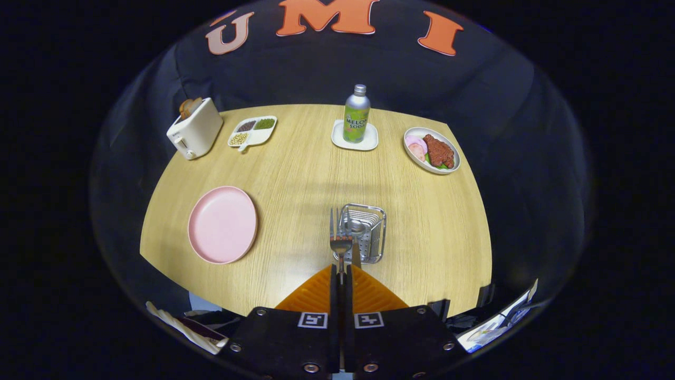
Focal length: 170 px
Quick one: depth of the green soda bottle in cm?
Maybe 34 cm.

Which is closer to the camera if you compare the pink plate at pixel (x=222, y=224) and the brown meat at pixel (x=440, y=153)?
The pink plate is closer to the camera.

